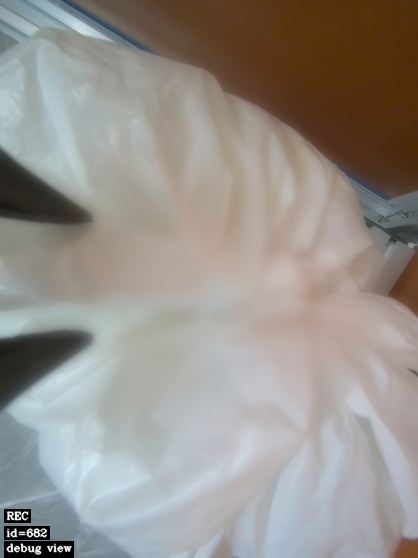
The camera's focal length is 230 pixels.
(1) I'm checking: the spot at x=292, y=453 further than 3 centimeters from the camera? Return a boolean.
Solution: true
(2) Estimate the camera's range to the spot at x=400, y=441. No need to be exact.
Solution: about 8 centimeters
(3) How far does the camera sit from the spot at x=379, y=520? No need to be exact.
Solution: about 8 centimeters
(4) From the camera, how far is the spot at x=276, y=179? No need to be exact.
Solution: about 11 centimeters
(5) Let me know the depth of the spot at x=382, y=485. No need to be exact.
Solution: about 8 centimeters
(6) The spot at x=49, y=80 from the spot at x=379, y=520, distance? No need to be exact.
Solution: about 20 centimeters
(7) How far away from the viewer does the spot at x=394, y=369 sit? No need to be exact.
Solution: about 9 centimeters
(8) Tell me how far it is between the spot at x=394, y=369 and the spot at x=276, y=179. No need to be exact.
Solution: about 9 centimeters
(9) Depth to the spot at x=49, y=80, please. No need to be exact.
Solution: about 10 centimeters
